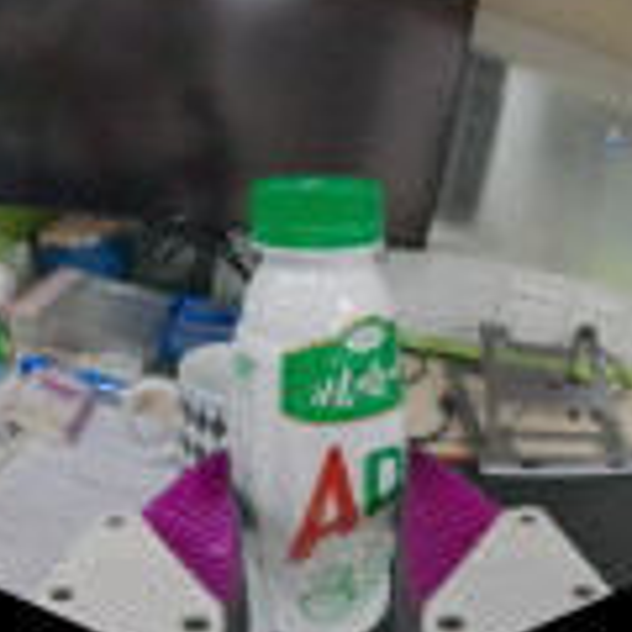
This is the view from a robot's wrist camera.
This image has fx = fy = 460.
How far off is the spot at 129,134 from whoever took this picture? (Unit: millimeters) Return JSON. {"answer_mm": 401}
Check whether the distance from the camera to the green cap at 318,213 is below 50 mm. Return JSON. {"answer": false}
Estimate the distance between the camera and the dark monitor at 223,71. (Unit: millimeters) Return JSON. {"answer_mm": 396}
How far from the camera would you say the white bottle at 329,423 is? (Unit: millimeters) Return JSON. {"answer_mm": 103}
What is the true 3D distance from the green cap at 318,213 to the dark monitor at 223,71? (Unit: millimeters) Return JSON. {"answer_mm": 377}
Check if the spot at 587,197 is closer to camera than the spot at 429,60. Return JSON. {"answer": false}
